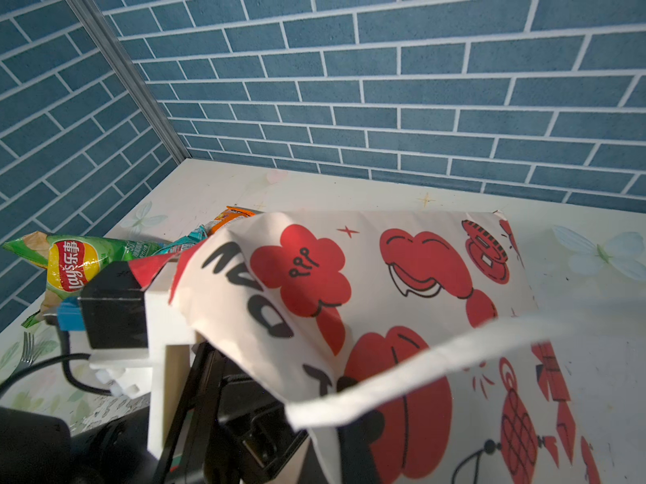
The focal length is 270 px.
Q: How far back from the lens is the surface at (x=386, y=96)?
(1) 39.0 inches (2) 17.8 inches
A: (2) 17.8 inches
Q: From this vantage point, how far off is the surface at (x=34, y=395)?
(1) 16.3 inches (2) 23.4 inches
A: (1) 16.3 inches
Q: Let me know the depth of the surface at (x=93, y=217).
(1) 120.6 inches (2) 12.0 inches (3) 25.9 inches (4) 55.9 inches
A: (3) 25.9 inches
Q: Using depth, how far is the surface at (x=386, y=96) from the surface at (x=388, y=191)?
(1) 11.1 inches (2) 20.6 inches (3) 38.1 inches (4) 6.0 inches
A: (4) 6.0 inches
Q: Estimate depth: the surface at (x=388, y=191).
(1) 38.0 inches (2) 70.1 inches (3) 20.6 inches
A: (3) 20.6 inches
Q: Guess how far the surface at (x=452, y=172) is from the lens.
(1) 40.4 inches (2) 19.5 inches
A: (2) 19.5 inches
